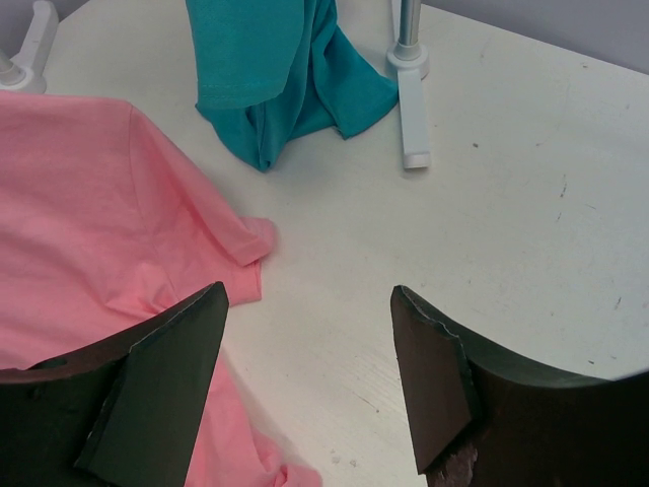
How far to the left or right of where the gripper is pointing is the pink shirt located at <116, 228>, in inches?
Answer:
7.3 in left
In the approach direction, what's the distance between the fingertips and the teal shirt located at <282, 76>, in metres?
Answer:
0.199 m
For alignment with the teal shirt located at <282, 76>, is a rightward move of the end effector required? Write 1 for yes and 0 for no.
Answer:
0
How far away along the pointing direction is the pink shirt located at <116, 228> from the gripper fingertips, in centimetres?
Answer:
15.9 cm
